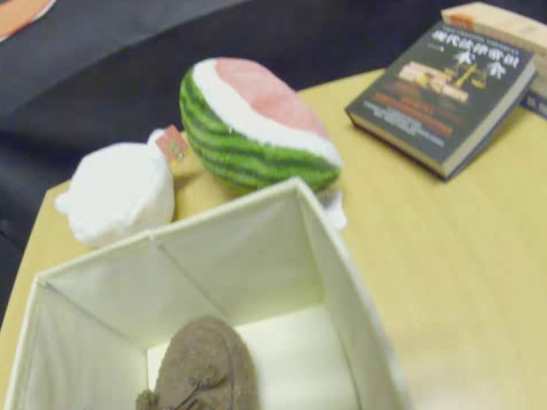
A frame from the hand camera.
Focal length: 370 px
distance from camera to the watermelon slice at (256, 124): 35.5 centimeters
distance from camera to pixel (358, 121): 49.5 centimeters
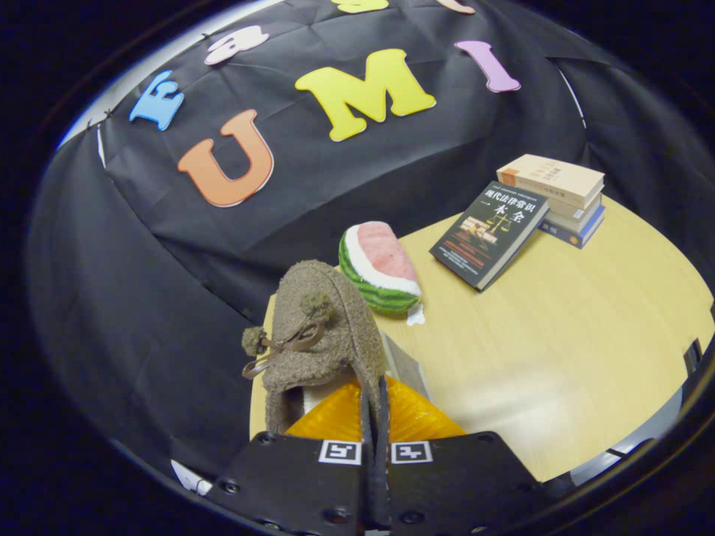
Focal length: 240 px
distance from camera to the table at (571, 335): 26.4 centimeters
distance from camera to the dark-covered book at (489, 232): 45.7 centimeters
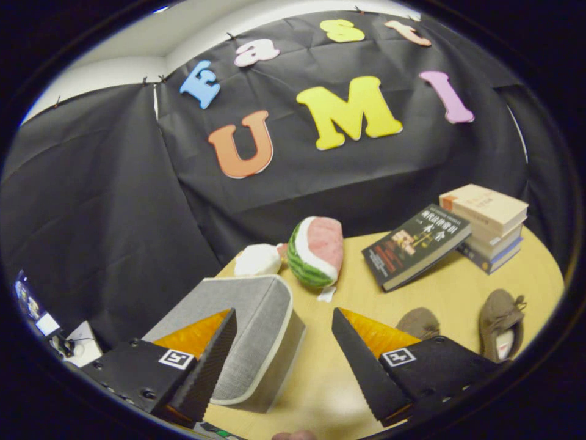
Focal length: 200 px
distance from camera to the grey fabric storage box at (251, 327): 20.8 centimeters
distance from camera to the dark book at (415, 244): 40.8 centimeters
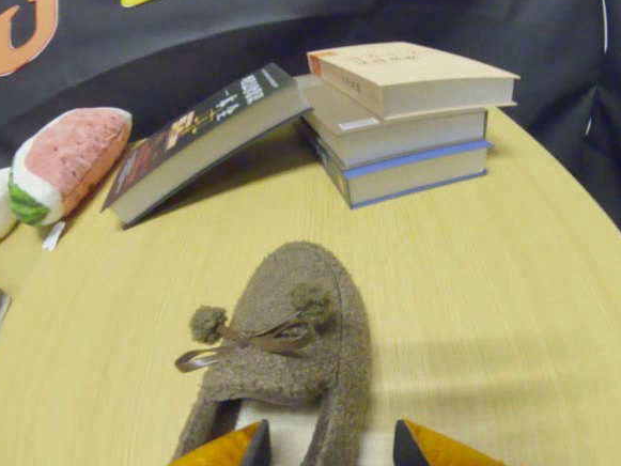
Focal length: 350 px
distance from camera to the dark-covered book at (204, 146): 34.4 centimeters
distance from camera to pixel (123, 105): 64.3 centimeters
